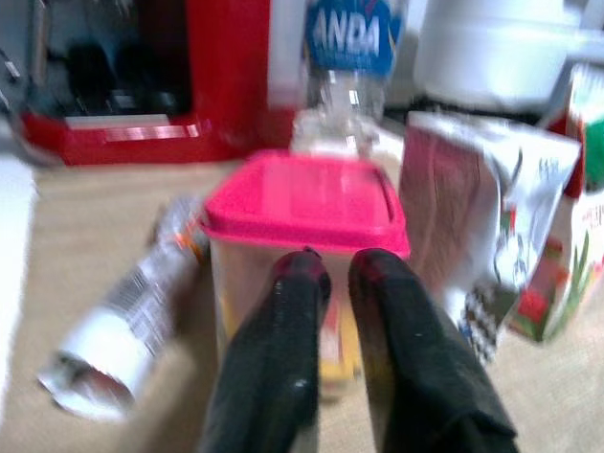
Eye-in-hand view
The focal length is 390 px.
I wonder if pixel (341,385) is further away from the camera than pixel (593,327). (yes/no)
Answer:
No
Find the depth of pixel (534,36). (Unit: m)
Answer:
0.442
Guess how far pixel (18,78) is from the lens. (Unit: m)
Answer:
0.298
